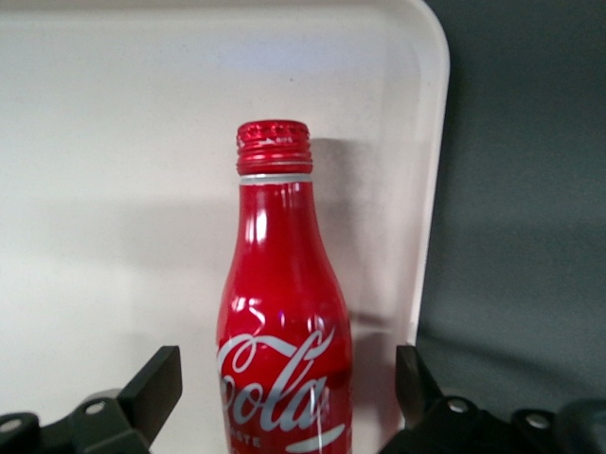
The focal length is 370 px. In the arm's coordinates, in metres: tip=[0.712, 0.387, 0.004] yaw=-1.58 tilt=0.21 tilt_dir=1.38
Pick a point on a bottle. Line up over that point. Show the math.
Bottle: at (283, 323)
Spot straight below the gripper: (284, 352)
Error right in the picture: about 0.008 m
Error up in the picture: about 0.023 m
Picture right, in the arm's axes = (cos(yaw), sin(yaw)) = (cos(-1.58), sin(-1.58)) = (-0.009, -1.000)
Picture up, in the arm's axes = (-sin(yaw), cos(yaw)) = (1.000, -0.009)
Move = error right * picture right + error up * picture up = 0.008 * (-0.009, -1.000) + 0.023 * (1.000, -0.009) = (0.023, -0.008) m
New position = tip + move = (0.712, 0.387) + (0.023, -0.008) = (0.735, 0.379) m
Length of the move = sqrt(0.023^2 + (-0.008)^2) = 0.024 m
Lined up before the move (within 0.02 m)? 0.024 >= 0.02, so no
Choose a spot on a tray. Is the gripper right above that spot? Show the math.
Tray: at (114, 142)
Spot straight below the gripper: (284, 352)
Error right in the picture: about -0.097 m
Error up in the picture: about 0.097 m
Picture right, in the arm's axes = (cos(yaw), sin(yaw)) = (cos(-1.58), sin(-1.58)) = (-0.009, -1.000)
Picture up, in the arm's axes = (-sin(yaw), cos(yaw)) = (1.000, -0.009)
Move = error right * picture right + error up * picture up = -0.097 * (-0.009, -1.000) + 0.097 * (1.000, -0.009) = (0.098, 0.096) m
New position = tip + move = (0.712, 0.387) + (0.098, 0.096) = (0.810, 0.483) m
Length of the move = sqrt(0.098^2 + 0.096^2) = 0.137 m
Lined up (within 0.02 m)? 0.137 >= 0.02, so no
